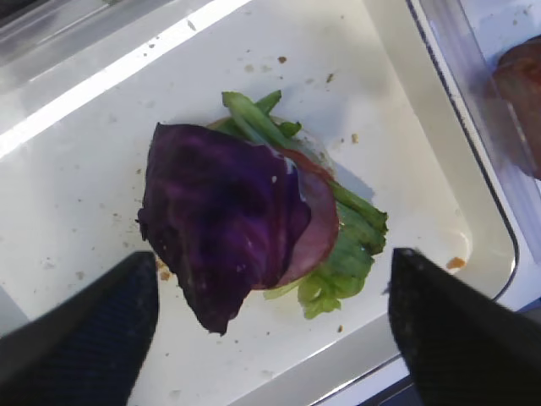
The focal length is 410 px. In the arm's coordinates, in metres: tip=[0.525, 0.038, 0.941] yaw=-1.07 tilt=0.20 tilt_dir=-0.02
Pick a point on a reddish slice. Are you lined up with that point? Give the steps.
Reddish slice: at (320, 225)
Where the gripper would land: (260, 229)
Gap right in the picture ≈ 0.025 m
Gap up in the picture ≈ -0.001 m
Picture right, in the arm's axes = (cos(yaw), sin(yaw)) = (cos(-1.07), sin(-1.07)) = (0.480, -0.877)
Picture up, in the arm's axes = (-sin(yaw), cos(yaw)) = (0.877, 0.480)
Move = gap right × picture right + gap up × picture up = 0.025 × (0.480, -0.877) + (-0.001) × (0.877, 0.480) = (0.011, -0.022) m
Target = tip + move = (0.525, 0.038) + (0.011, -0.022) = (0.536, 0.016) m
Length of the move = √(0.011² + (-0.022)²) = 0.025 m
Lined up (within 0.02 m)? 0.025 ≥ 0.02, so no
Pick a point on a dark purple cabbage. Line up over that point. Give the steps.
Dark purple cabbage: at (219, 211)
Where the gripper would land: (260, 229)
Gap right in the picture ≈ -0.016 m
Gap up in the picture ≈ 0.008 m
Picture right, in the arm's axes = (cos(yaw), sin(yaw)) = (cos(-1.07), sin(-1.07)) = (0.480, -0.877)
Picture up, in the arm's axes = (-sin(yaw), cos(yaw)) = (0.877, 0.480)
Move = gap right × picture right + gap up × picture up = -0.016 × (0.480, -0.877) + 0.008 × (0.877, 0.480) = (-0.001, 0.018) m
Target = tip + move = (0.525, 0.038) + (-0.001, 0.018) = (0.524, 0.056) m
Length of the move = √((-0.001)² + 0.018²) = 0.018 m
Lined up before the move (within 0.02 m)? 0.018 < 0.02, so yes
